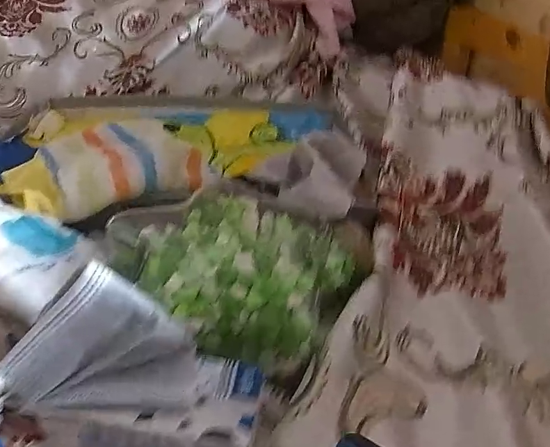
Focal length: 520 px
Checking: how far is the spot at pixel (x=61, y=104) from the spot at pixel (x=313, y=428) (m)?
Answer: 0.508 meters
Distance of the spot at pixel (x=448, y=274) from the lens (m)?
Answer: 0.385 meters
How much extra depth does the spot at pixel (x=313, y=428) have over the spot at pixel (x=65, y=315) (m)?
Answer: 0.053 meters
Please report the distance between the lens and the spot at pixel (x=278, y=99). I need it in m.
Answer: 0.688 meters
dist the spot at pixel (x=3, y=331) to the spot at pixel (x=278, y=99) (m)?
Answer: 0.523 meters
Which of the two, the spot at pixel (x=61, y=104) or the spot at pixel (x=411, y=345), is further from the camera?
Answer: the spot at pixel (x=61, y=104)
